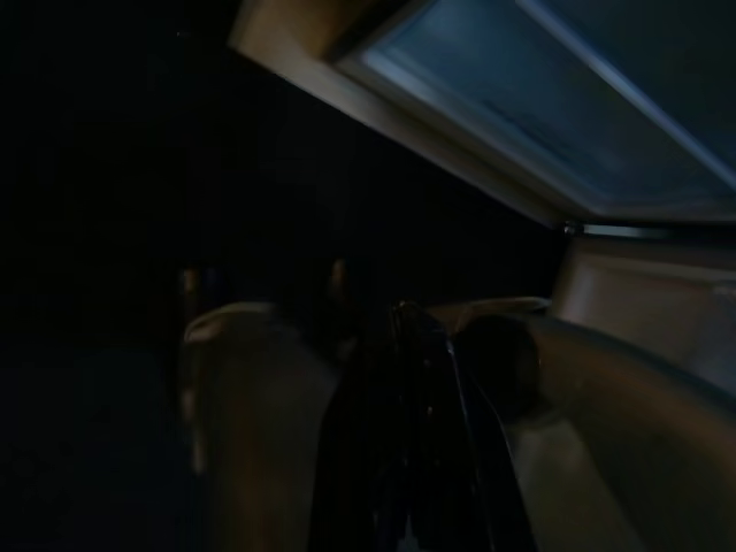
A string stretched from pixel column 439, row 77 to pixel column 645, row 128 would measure 23.6 cm.
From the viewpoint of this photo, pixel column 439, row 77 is 57.1 cm away.
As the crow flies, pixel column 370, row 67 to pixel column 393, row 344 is 54.2 cm.
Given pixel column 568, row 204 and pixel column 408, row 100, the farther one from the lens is pixel column 568, row 204.
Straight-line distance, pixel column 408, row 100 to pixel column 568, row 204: 31.4 cm.
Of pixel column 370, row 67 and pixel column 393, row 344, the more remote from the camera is pixel column 370, row 67.
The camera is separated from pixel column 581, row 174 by 65.9 cm.
